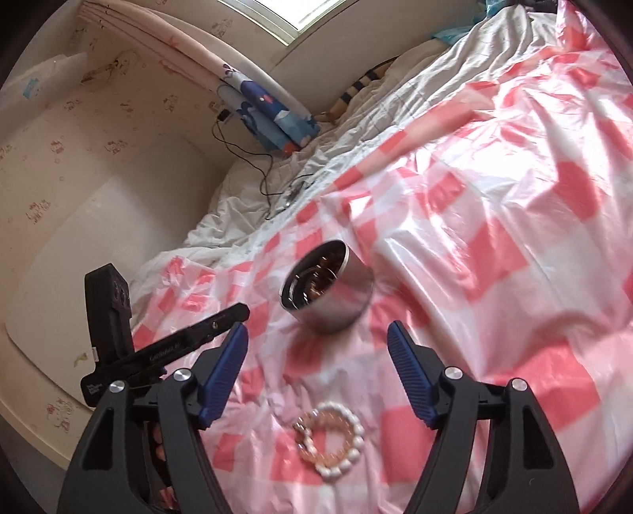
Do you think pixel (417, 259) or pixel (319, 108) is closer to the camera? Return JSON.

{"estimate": "pixel (417, 259)"}

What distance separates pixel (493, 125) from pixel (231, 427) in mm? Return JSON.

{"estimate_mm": 514}

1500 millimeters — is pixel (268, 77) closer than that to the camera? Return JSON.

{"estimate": true}

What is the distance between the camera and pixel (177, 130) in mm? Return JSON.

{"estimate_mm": 1088}

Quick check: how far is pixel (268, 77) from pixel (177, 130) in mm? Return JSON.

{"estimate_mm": 691}

